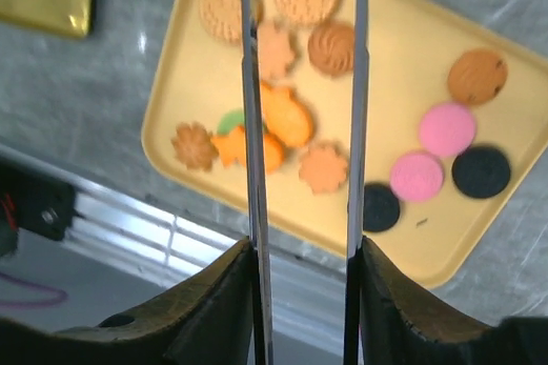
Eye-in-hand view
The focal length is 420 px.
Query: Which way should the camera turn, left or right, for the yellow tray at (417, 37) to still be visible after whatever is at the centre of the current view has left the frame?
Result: right
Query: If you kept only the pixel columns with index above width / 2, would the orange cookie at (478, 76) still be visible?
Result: yes
